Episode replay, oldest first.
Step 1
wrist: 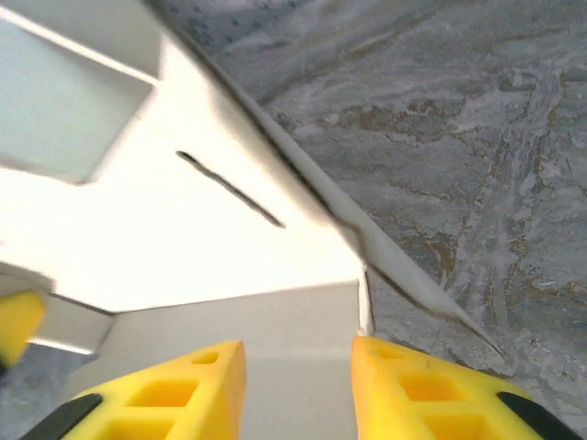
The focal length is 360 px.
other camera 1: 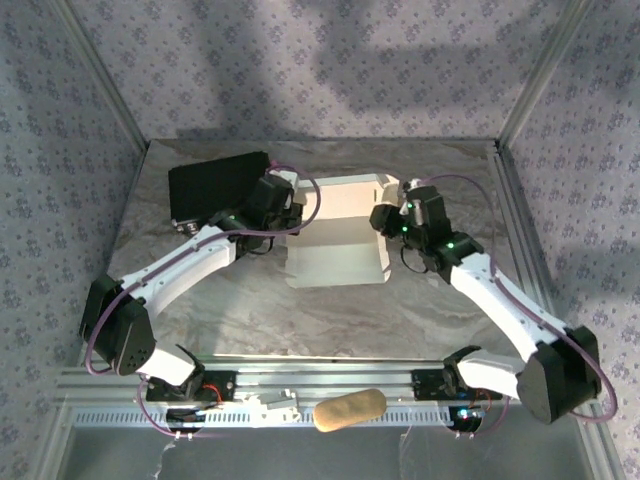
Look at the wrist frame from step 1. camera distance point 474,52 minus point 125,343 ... 8.3 cm
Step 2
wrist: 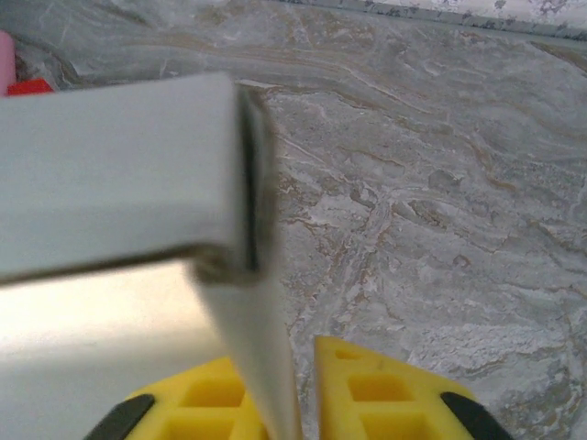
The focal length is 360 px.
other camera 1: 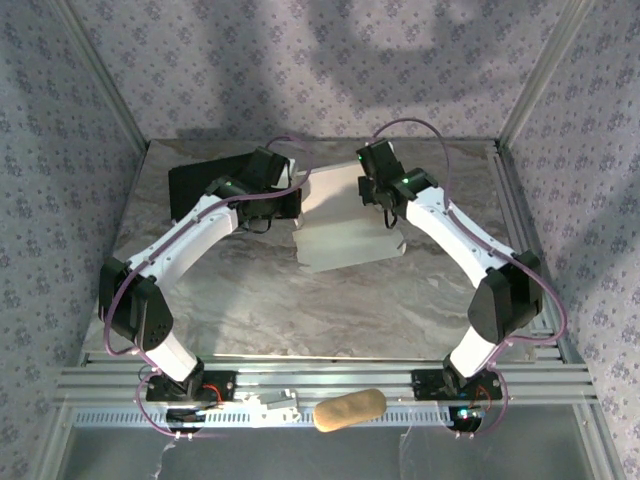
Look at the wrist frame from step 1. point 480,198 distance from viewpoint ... 27.0 cm
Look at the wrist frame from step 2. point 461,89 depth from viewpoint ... 37.6 cm
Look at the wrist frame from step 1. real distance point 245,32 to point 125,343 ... 47.2 cm
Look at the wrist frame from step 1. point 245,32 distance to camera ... 53.1 cm
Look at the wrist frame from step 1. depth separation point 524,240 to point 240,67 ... 25.9 cm
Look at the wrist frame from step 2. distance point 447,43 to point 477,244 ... 22.8 cm
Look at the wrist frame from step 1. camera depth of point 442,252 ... 27.3 cm
